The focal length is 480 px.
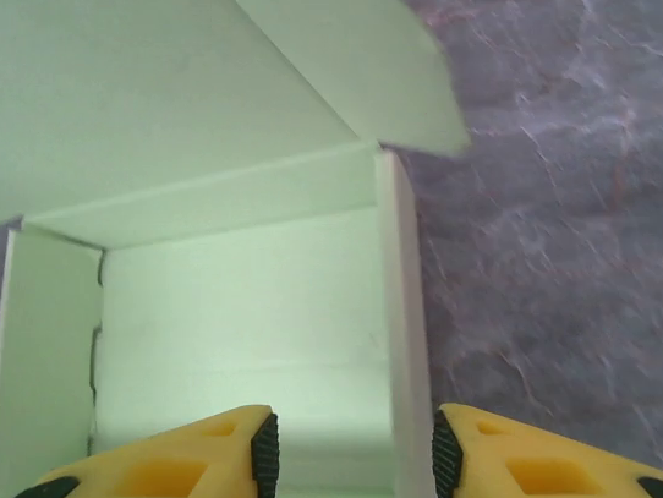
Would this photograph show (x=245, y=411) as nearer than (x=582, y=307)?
Yes

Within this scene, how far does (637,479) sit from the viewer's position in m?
0.060

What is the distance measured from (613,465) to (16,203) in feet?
0.637

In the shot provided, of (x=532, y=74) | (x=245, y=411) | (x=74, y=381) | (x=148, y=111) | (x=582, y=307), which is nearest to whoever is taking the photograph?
(x=245, y=411)

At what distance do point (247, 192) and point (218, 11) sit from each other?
3.20 inches

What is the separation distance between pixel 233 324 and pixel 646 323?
0.143 meters

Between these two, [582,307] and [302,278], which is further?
[302,278]

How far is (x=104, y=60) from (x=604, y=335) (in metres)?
0.151

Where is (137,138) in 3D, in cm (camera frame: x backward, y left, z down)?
(-13.2, 5.3, -3.0)

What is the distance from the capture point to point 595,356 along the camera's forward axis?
0.141 m

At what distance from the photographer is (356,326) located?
17.1cm

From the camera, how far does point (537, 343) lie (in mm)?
148

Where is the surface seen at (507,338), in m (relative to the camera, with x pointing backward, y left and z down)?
(-0.151, -0.057, 0.029)

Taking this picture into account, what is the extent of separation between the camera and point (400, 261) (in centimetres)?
12.7

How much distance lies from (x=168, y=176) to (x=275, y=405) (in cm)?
8.9

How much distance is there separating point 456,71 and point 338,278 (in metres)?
0.089

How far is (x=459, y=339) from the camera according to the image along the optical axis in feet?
0.515

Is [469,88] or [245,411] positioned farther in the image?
[469,88]

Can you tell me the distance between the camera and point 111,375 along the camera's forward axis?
0.209 m

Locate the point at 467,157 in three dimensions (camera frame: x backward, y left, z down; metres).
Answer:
(-0.168, -0.049, -0.033)

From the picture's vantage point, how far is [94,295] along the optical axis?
215 mm

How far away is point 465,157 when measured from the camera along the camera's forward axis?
168 millimetres

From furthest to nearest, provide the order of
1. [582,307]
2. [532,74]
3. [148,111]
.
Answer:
1. [532,74]
2. [582,307]
3. [148,111]
